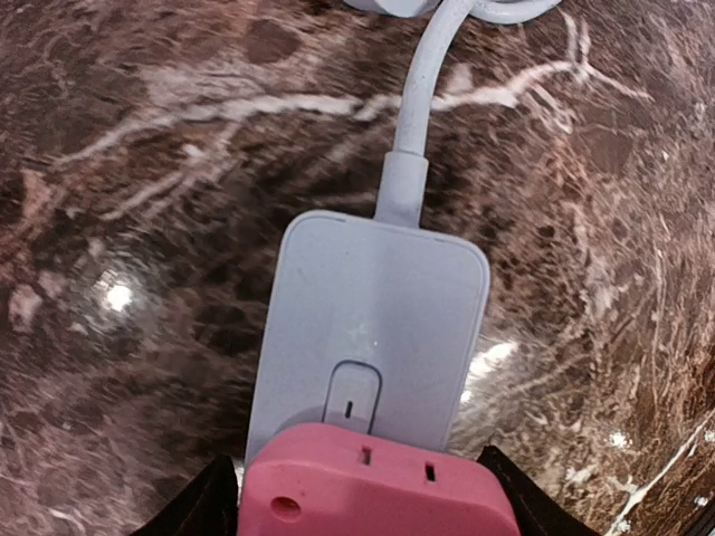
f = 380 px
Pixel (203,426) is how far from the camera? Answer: 10.3 cm.
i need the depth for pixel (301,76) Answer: 10.0 cm.
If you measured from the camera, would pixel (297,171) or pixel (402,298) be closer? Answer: Pixel (402,298).
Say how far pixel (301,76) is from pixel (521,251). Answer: 8.7 cm.
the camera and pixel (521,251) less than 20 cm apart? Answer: Yes.
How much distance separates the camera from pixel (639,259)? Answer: 12.6 cm.
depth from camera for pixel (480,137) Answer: 11.0 cm.
